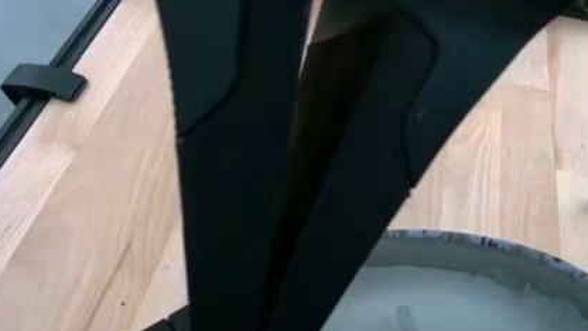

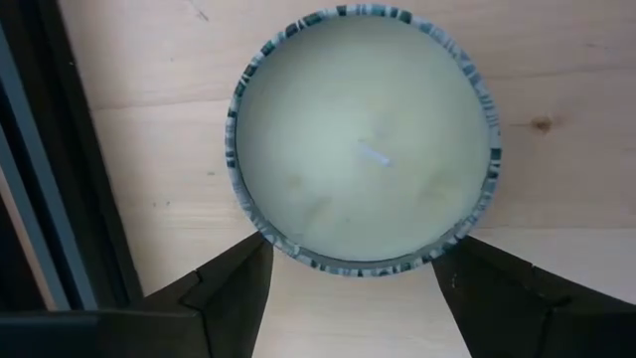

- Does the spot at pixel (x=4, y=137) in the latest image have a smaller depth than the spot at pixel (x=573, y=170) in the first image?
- Yep.
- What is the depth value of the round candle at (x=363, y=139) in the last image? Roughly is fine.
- 8 cm.
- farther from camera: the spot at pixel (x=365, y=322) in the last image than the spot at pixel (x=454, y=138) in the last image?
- Yep.
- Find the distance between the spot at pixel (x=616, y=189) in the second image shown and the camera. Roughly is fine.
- 8 cm.
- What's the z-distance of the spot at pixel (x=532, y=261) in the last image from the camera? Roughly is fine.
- 10 cm.
